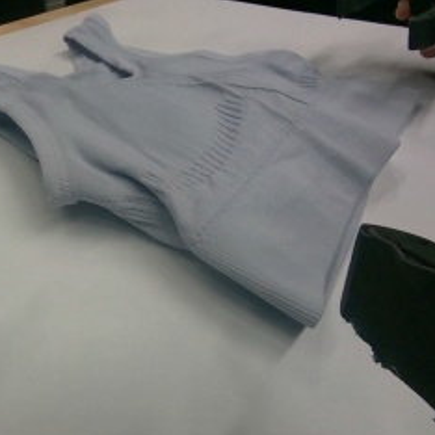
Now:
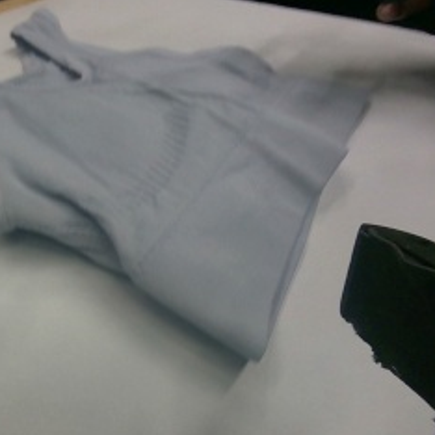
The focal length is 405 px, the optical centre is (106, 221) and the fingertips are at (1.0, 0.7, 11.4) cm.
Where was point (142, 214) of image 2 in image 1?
[199, 191]
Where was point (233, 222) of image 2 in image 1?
[286, 203]
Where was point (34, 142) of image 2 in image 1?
[94, 126]
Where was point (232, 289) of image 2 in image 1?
[287, 262]
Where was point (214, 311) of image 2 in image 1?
[271, 278]
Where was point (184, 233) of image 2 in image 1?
[240, 210]
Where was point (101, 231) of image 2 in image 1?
[160, 204]
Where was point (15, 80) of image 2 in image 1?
[71, 77]
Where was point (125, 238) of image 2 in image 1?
[184, 211]
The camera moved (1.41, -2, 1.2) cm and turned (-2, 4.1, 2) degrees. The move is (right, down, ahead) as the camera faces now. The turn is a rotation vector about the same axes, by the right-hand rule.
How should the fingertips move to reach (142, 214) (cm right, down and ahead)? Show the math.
Match in image 1: (199, 191)
Lens distortion: small
Without the rotation = (199, 191) rotated by (2, -4.1, -2) degrees = (168, 175)
Disparity in y = 175 - 214 = -39 px
Pixels from centre = 175 - 221 = -46 px
Depth = (focal length × move down - pixels from centre × move ahead) / disparity = (405 × (-2) - (-46) × 1.2) / (-39) = (-810 - (-55.2)) / (-39) = -754.8 / (-39) = 19.4 cm
Right of the camera = (x - centre x) × depth / focal length = (142 - 106) × 19.4 / 405 = 1.7 cm
Down from the camera = (y - centre y) × depth / focal length = (214 - 221) × 19.4 / 405 = -0.3 cm
From the fingertips = (right, down, depth) - fingertips = (1.7, -0.3, 19.4) - (1.0, 0.7, 11.4) = (0.7, -1.0, 8.0) cm
Between the fingers? no
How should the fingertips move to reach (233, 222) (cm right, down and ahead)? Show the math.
Match in image 1: (286, 203)
Lens distortion: small
Without the rotation = (286, 203) rotated by (2, -4.1, -2) degrees = (252, 184)
Disparity in y = 184 - 222 = -38 px
Pixels from centre = 184 - 221 = -37 px
Depth = (focal length × move down - pixels from centre × move ahead) / disparity = (405 × (-2) - (-37) × 1.2) / (-38) = (-810 - (-44.4)) / (-38) = -765.6 / (-38) = 20.1 cm
Right of the camera = (x - centre x) × depth / focal length = (233 - 106) × 20.1 / 405 = 6.3 cm
Down from the camera = (y - centre y) × depth / focal length = (222 - 221) × 20.1 / 405 = 0.0 cm
From the fingertips = (right, down, depth) - fingertips = (6.3, 0.0, 20.1) - (1.0, 0.7, 11.4) = (5.3, -0.7, 8.7) cm
Between the fingers? no
